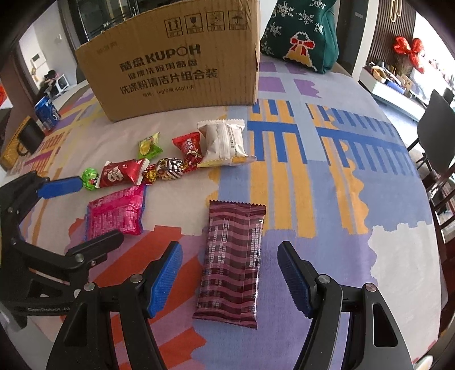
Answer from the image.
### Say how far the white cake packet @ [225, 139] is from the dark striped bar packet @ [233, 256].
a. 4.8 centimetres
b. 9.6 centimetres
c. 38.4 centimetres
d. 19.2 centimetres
b

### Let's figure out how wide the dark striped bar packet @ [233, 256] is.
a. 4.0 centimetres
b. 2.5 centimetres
a

